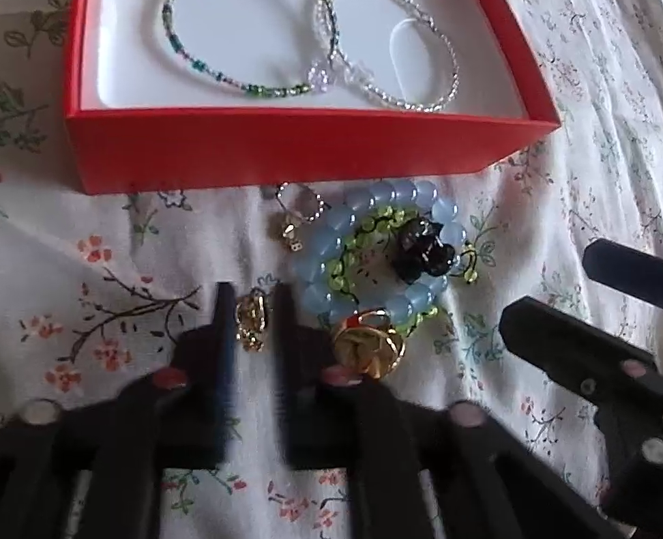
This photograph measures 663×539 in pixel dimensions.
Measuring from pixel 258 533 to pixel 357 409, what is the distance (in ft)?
0.303

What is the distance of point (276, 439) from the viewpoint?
0.464 feet

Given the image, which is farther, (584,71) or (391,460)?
(584,71)

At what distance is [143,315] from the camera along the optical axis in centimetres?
12.8

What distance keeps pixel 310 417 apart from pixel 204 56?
0.334ft

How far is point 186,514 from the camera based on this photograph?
0.392 ft

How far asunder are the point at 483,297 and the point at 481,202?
47 mm

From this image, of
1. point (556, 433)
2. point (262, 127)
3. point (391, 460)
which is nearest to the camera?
point (391, 460)

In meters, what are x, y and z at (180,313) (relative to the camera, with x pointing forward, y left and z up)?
(0.133, 0.049, -0.016)

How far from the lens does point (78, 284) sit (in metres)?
0.118

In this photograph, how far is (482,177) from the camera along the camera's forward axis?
0.664 ft

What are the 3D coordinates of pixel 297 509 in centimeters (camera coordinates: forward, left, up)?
(14.0, 0.8, -9.1)

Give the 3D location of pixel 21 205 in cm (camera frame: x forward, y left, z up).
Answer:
(10.8, 9.9, 1.7)

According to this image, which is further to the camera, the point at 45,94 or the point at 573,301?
the point at 573,301

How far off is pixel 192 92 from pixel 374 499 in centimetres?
10.8

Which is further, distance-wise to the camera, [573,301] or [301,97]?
[573,301]

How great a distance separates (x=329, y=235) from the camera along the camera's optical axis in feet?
0.528

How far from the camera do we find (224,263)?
143 mm

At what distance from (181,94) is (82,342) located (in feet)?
0.275

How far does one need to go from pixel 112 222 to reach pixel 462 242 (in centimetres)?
14.2

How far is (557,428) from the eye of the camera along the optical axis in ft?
0.677

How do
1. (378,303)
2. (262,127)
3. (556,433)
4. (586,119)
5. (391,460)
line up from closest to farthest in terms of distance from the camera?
1. (391,460)
2. (262,127)
3. (378,303)
4. (556,433)
5. (586,119)

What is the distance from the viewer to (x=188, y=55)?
4.12 inches
